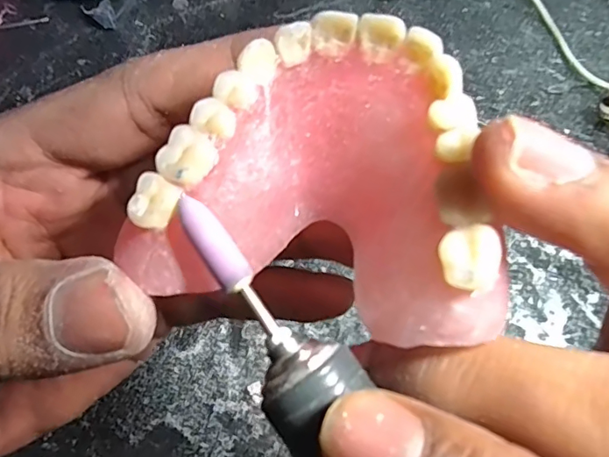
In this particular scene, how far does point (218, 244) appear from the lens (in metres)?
0.081

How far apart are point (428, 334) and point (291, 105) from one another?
0.155ft

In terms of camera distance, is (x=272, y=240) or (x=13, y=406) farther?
(x=13, y=406)

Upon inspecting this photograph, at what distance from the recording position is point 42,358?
8.4 cm

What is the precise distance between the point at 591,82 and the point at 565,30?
44 mm

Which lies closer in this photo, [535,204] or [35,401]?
[535,204]

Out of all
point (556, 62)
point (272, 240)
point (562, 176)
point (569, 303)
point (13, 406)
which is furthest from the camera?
point (556, 62)

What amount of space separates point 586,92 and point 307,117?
0.912 feet

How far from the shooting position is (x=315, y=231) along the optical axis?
0.101 metres

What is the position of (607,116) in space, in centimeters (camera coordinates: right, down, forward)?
(16.7, -6.2, 28.1)

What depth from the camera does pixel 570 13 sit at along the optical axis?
335 millimetres

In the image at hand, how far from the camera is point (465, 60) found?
0.315 meters

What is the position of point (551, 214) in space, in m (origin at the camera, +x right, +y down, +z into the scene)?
(0.033, -0.002, 0.068)

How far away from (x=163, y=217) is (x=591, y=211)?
6.3cm

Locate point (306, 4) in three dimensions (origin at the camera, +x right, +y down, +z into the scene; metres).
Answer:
(0.001, -0.143, 0.324)

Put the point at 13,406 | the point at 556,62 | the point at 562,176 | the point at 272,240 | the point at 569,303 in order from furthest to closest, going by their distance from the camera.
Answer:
1. the point at 556,62
2. the point at 569,303
3. the point at 13,406
4. the point at 272,240
5. the point at 562,176

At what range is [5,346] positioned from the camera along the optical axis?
0.272 feet

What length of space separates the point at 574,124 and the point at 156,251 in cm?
28.7

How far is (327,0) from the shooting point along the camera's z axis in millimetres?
327

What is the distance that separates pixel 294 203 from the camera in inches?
3.82

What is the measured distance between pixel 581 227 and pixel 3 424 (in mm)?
156

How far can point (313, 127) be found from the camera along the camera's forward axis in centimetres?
9.4

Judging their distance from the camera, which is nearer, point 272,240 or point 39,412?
point 272,240
